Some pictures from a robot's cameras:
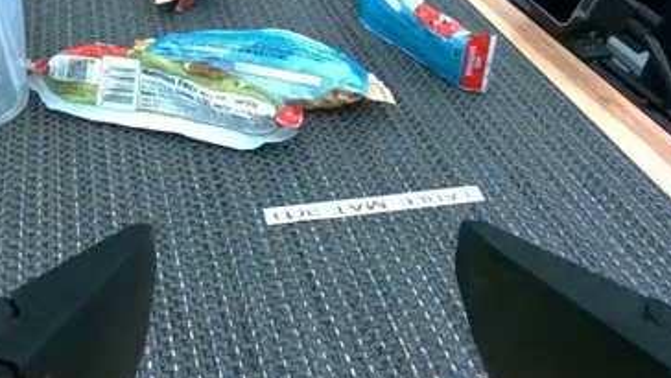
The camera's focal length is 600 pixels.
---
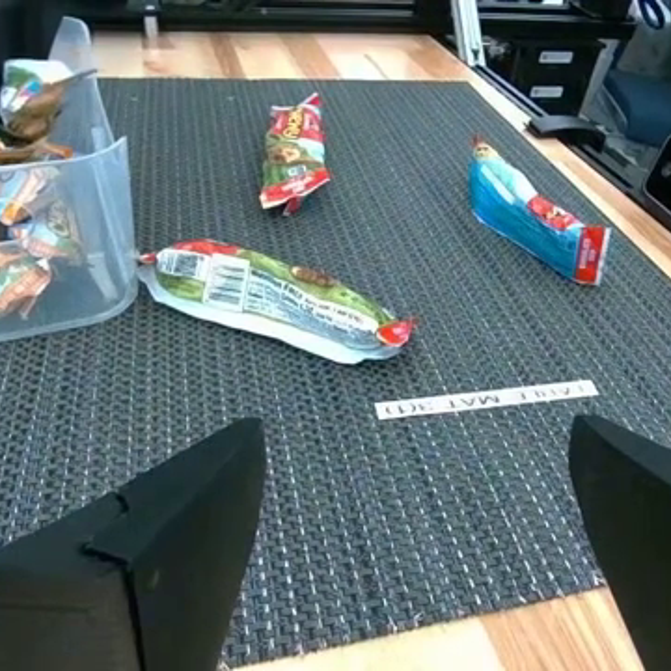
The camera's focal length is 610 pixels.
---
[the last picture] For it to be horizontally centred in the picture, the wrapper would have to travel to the right.
